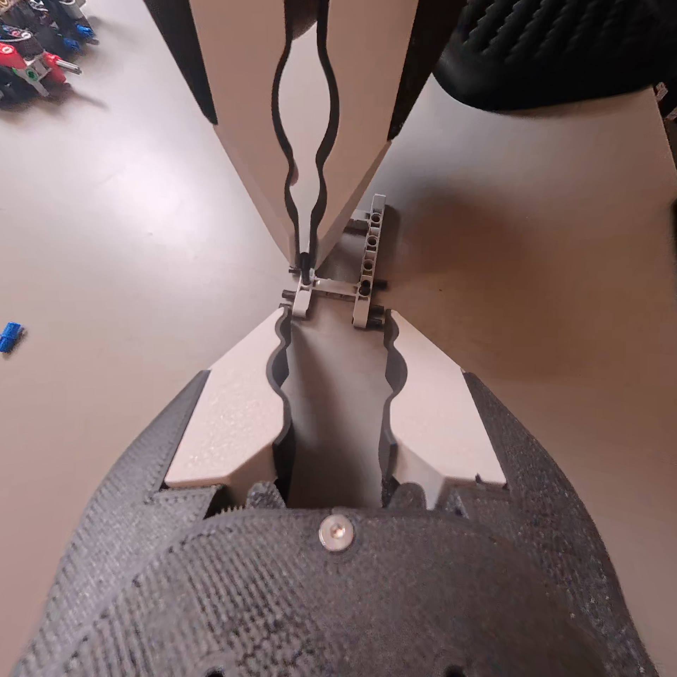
I'd like to know the distance between the small black pin at column 304, row 261 and the lone blue pin at column 11, row 335.
approx. 15.7 centimeters
I'd like to know the distance between the spot at column 183, row 175 and the spot at column 56, row 191.
approx. 7.7 centimeters
I'd like to know the distance between the spot at column 645, row 205 and the spot at column 615, row 298.
approx. 7.7 centimeters
